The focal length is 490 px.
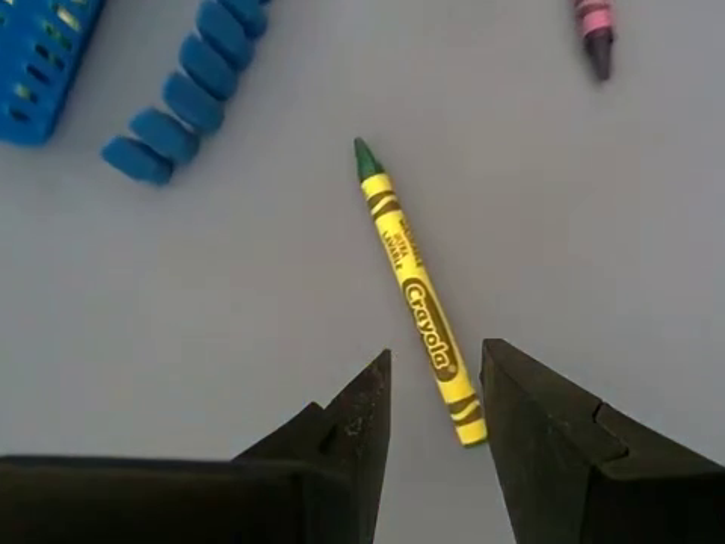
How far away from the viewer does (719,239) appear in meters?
0.129

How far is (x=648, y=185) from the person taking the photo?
13.4cm

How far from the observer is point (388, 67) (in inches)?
5.99

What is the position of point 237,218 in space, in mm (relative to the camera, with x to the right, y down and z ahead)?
(-39, -17, 155)

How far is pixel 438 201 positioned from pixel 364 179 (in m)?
0.023

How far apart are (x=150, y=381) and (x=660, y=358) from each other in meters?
0.149

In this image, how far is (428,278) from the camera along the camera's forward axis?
13.9 centimetres

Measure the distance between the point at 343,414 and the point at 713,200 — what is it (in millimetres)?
123

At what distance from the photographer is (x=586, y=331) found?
0.132m

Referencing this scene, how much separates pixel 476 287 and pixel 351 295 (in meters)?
0.037

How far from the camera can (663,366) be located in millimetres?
128

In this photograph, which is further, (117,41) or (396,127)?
(117,41)

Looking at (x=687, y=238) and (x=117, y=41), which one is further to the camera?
(x=117, y=41)

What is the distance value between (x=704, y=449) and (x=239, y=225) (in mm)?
145

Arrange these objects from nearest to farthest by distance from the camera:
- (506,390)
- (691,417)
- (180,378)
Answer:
1. (506,390)
2. (691,417)
3. (180,378)

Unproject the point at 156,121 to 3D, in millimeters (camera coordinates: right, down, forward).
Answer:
(-60, -44, 144)

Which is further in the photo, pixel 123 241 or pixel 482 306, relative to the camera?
pixel 123 241

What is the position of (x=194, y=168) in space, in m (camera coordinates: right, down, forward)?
(-0.054, -0.034, 0.160)

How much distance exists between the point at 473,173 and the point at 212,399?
10.4 cm

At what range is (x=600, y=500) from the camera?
2.19 inches

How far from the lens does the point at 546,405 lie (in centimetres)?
7.1

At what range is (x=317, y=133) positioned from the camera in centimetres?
15.4

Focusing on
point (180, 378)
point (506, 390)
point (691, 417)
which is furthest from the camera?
point (180, 378)
